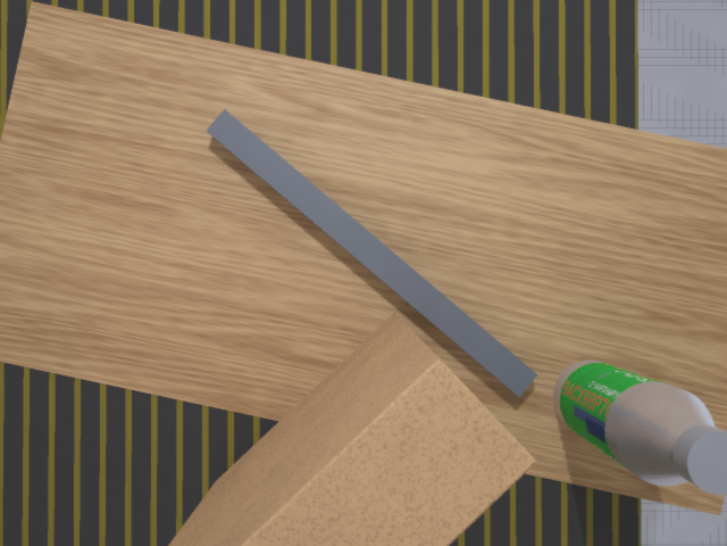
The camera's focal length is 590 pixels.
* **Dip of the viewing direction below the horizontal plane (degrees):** 89
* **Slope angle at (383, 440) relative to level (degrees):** 0
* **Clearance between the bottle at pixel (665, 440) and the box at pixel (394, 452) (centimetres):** 9.2
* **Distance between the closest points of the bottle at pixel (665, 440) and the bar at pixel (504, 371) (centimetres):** 2.0
